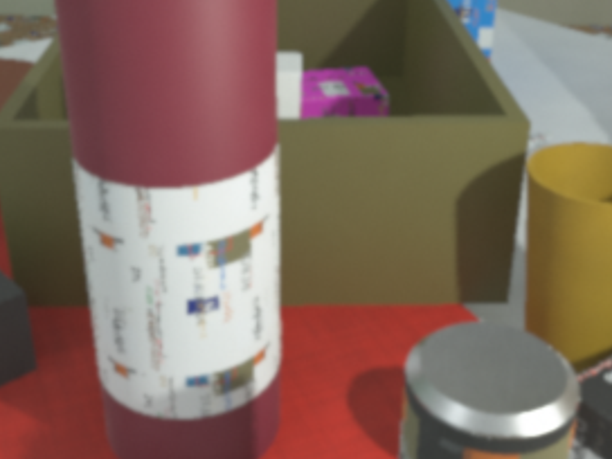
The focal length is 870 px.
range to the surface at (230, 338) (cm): 37.7
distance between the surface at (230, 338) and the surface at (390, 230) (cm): 16.3
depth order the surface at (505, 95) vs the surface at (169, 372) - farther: surface at (505, 95)
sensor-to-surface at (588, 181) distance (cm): 48.7
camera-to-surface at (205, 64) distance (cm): 31.1
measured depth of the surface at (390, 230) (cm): 51.0
